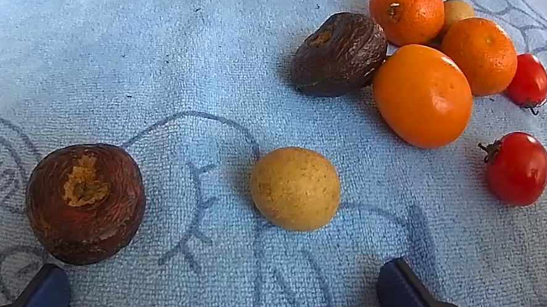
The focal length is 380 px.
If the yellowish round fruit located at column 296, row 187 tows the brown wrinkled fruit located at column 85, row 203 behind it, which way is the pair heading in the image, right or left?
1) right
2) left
1) right

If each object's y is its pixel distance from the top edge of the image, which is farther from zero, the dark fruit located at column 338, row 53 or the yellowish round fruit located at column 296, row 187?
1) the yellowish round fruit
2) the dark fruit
1) the yellowish round fruit

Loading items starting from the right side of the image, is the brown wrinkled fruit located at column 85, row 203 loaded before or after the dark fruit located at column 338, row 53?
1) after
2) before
1) after

